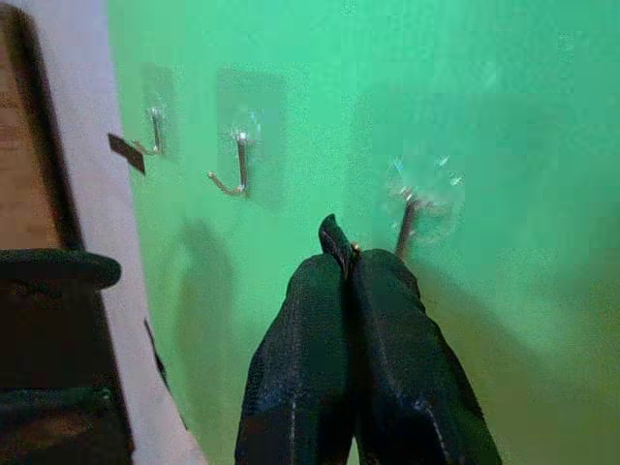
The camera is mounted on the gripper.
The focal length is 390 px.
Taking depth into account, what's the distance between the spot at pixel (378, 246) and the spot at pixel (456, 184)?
3.2 centimetres
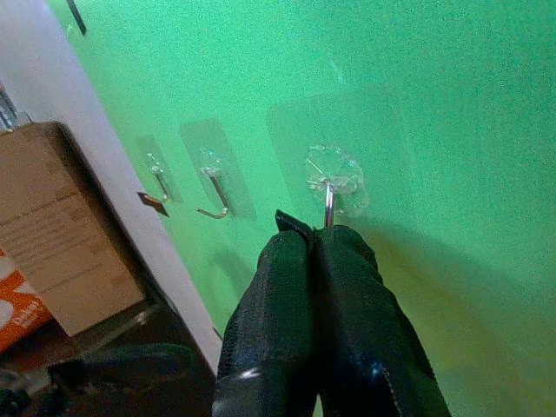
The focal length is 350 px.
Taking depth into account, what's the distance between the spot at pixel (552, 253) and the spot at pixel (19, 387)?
24.2 centimetres
